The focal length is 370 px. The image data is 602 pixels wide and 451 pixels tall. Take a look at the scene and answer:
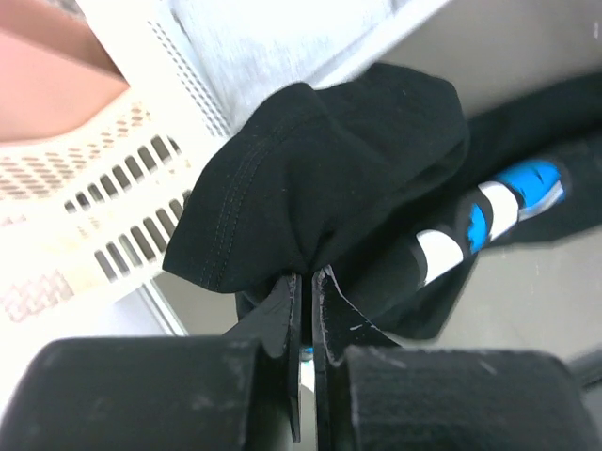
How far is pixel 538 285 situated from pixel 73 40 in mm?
529

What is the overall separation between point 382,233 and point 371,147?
0.140 feet

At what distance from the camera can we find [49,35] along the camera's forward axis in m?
0.296

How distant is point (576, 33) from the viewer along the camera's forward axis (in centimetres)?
36.7

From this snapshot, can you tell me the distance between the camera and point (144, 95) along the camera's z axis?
14.23 inches

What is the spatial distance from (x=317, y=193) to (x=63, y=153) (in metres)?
0.391

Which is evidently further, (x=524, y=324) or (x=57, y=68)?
(x=524, y=324)

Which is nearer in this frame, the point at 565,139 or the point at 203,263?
the point at 203,263

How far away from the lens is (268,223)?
131mm

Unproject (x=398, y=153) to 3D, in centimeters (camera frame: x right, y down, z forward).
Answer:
(3.9, -3.1, 15.5)

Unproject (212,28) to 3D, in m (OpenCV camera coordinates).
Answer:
(-0.108, -0.227, 0.419)

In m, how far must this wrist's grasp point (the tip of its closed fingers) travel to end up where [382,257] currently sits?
0.039

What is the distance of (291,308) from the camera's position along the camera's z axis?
0.096 metres

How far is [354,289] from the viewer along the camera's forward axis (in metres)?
0.162

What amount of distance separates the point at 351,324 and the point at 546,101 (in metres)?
0.383

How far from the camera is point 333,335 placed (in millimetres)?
77

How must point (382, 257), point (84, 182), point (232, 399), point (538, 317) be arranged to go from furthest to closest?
1. point (84, 182)
2. point (538, 317)
3. point (382, 257)
4. point (232, 399)

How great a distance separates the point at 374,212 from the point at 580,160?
10.78 inches

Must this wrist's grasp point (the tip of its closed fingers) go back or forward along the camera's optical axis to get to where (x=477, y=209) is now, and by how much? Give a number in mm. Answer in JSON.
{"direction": "forward", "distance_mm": 39}

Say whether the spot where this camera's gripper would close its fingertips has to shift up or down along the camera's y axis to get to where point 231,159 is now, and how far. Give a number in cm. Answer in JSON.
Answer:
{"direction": "up", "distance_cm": 4.4}

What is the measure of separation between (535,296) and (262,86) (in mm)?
389

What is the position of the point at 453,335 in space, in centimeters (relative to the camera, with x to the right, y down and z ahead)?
(17.6, 13.1, 43.4)

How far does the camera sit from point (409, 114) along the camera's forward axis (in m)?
0.169

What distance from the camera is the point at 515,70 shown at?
38.3 cm

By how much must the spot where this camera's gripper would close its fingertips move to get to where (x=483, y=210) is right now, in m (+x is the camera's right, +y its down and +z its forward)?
(0.091, -0.027, 0.040)

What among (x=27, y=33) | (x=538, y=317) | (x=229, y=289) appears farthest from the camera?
(x=538, y=317)

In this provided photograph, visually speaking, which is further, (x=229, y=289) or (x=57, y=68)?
(x=57, y=68)
